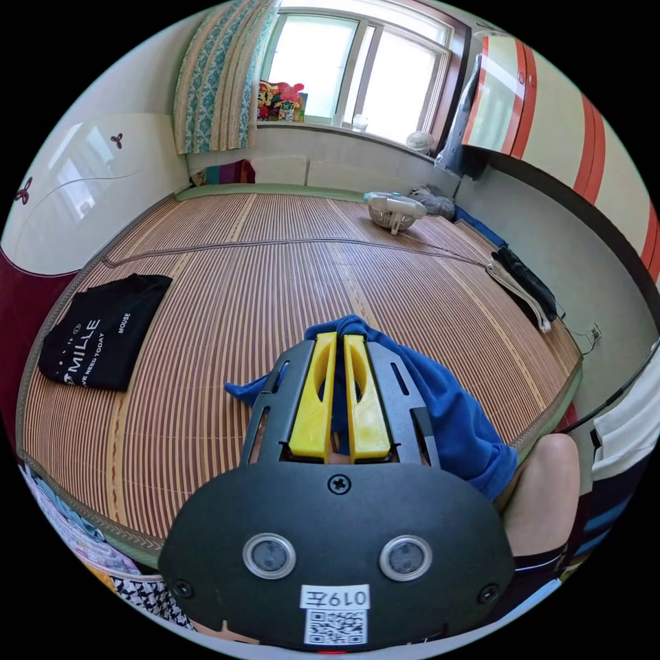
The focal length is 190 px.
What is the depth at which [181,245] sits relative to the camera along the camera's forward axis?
60.6 centimetres

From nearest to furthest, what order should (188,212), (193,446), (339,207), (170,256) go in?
(193,446), (170,256), (188,212), (339,207)

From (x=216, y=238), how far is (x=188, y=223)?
13.19 inches

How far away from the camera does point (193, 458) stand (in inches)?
8.97

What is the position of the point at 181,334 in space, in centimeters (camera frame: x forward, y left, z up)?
(36.6, 35.0, 0.3)

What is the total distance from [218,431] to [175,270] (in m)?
0.569

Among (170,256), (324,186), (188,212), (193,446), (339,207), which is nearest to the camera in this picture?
(193,446)

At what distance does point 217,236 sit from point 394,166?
6.344 feet

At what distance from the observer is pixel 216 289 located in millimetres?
471

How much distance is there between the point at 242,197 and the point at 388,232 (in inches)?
40.41

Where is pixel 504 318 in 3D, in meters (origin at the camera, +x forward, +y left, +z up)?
(0.631, -0.729, 0.072)

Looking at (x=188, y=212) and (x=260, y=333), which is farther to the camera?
(x=188, y=212)

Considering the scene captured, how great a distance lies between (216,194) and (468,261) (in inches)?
72.00

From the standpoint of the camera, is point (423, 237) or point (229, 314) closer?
point (229, 314)

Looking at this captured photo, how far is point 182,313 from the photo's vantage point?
0.403m

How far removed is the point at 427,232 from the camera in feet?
3.743

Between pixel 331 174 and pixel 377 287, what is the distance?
1682 mm

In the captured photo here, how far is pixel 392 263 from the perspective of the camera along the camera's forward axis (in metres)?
0.712

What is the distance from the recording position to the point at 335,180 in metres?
1.547

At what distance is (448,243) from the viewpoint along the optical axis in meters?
1.104

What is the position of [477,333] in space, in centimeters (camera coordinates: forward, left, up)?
(54.2, -48.1, 0.9)

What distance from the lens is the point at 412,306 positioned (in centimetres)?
55.8
